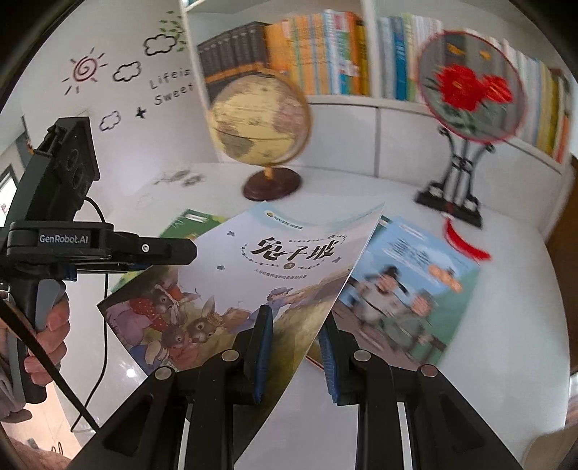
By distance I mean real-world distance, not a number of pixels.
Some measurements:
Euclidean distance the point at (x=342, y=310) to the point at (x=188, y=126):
1.99 metres
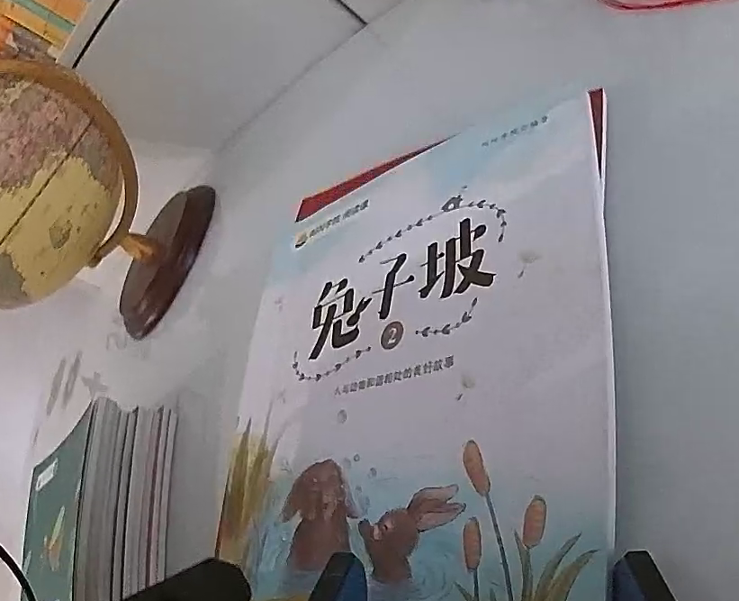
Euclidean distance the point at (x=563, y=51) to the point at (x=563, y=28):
0.02 metres
